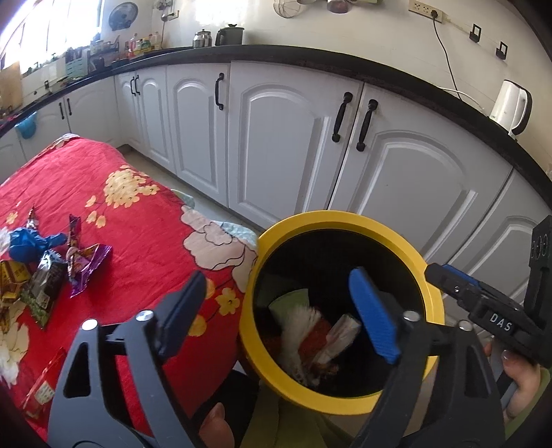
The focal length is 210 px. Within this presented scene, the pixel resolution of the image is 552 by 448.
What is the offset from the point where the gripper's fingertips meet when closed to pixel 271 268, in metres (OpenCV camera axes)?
(-0.006, 0.033, 0.157)

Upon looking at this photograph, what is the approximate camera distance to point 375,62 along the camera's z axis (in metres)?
0.30

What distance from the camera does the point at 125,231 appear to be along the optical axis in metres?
0.17

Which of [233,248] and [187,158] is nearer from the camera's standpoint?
[233,248]

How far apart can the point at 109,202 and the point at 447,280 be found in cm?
35.4

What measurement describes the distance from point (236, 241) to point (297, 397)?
159mm

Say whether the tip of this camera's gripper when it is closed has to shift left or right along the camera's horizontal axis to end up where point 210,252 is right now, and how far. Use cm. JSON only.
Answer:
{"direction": "left", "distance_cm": 5.6}

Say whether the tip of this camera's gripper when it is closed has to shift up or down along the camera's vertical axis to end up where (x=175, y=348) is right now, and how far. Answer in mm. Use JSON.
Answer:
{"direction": "down", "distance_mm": 17}

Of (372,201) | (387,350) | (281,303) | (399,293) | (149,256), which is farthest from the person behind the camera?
(372,201)

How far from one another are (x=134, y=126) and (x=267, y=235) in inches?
55.47

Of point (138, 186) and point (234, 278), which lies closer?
point (234, 278)

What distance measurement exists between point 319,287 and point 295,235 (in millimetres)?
171

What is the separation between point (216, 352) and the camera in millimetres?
139

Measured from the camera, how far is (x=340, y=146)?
0.48m

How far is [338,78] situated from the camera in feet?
1.25

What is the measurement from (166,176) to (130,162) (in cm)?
42.3

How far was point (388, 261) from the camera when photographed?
0.30m

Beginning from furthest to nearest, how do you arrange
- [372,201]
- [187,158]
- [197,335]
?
1. [187,158]
2. [372,201]
3. [197,335]

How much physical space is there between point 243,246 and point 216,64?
63.1 cm

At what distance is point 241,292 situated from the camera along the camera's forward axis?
0.576 feet

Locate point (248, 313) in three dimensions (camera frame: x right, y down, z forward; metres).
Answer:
(-0.026, 0.091, 0.191)

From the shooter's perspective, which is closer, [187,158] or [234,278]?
[234,278]

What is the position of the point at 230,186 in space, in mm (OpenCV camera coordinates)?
(-177, -130, 817)

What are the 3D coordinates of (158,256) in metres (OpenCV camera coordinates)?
(-0.099, 0.031, 0.159)

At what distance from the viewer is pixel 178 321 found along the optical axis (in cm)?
7.4

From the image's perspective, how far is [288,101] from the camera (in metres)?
0.48

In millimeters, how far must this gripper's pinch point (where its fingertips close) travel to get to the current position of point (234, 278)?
57
